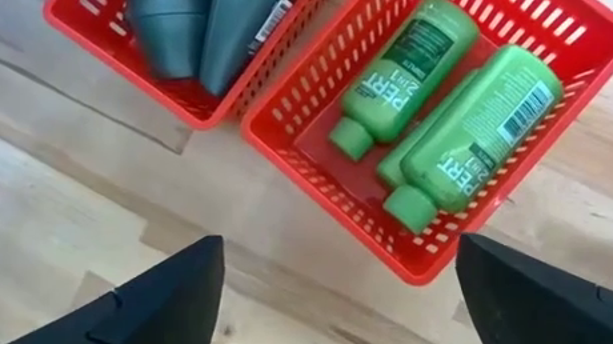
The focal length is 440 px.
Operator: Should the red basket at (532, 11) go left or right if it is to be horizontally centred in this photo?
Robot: left
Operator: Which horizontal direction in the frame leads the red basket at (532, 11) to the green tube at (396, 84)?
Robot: left
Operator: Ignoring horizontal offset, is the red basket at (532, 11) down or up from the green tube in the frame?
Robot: up
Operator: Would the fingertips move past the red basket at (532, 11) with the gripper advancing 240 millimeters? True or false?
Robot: true
